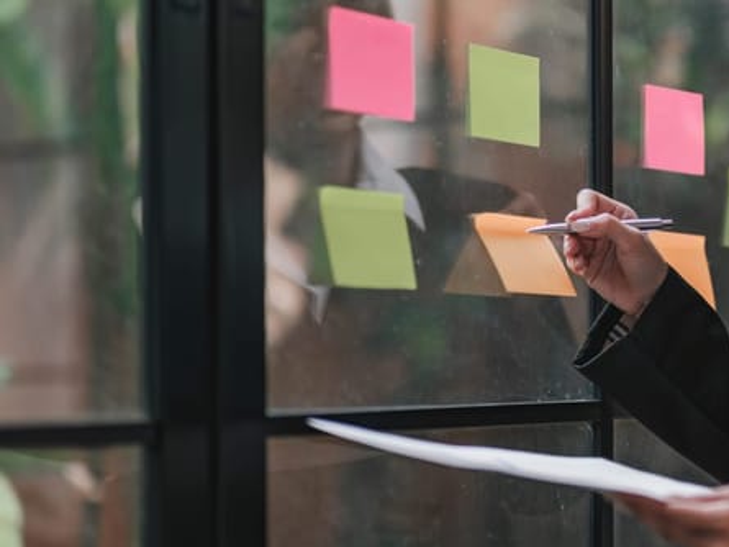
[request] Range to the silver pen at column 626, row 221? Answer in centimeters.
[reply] 150 centimeters
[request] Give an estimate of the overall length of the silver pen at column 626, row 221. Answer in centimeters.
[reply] 11 centimeters
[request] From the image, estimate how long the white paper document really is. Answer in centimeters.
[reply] 26 centimeters
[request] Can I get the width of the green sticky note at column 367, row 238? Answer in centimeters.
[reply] 7 centimeters
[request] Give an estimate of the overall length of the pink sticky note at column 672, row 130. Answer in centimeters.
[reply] 8 centimeters
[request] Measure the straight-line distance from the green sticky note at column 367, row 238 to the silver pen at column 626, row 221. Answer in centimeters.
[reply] 21 centimeters
